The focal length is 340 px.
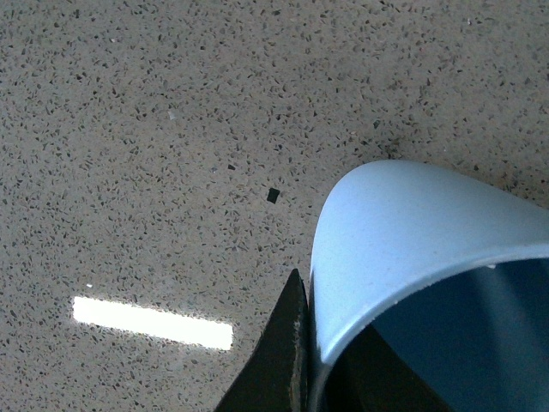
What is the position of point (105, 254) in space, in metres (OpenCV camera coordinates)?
(-0.097, 0.025, 0.197)

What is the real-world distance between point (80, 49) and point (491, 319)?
228 millimetres

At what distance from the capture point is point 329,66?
171 millimetres

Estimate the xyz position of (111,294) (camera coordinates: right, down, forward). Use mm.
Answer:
(-96, 49, 200)

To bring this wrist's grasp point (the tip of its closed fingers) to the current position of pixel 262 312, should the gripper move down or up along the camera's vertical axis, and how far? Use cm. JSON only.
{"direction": "down", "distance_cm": 3.5}

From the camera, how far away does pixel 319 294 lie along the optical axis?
3.19 inches

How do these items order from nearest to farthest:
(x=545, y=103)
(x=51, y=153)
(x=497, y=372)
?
(x=497, y=372) → (x=545, y=103) → (x=51, y=153)

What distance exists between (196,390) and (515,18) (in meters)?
0.26

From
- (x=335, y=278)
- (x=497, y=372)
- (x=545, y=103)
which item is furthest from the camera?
(x=545, y=103)

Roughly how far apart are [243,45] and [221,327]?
15.3 centimetres

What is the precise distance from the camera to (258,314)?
19.2 centimetres

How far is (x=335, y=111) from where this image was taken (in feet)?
0.57

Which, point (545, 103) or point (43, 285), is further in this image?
point (43, 285)

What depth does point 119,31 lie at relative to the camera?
17.9cm

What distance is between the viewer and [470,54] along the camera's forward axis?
164 millimetres

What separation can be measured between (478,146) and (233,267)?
141 mm

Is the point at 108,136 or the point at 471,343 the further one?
the point at 108,136

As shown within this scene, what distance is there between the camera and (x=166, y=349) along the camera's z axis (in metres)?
0.20

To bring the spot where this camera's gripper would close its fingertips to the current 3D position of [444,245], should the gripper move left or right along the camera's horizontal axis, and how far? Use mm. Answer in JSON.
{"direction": "right", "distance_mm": 22}

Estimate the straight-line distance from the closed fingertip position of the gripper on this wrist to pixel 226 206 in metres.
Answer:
0.09

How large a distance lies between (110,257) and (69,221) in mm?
31

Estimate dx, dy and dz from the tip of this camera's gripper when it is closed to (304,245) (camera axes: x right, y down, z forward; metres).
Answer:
(0.007, -0.003, 0.083)

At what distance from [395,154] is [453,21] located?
0.223 ft

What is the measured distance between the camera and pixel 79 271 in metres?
0.20

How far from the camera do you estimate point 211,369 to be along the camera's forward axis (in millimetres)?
200

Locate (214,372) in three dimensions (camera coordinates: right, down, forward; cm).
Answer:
(-3.5, 9.4, 20.0)
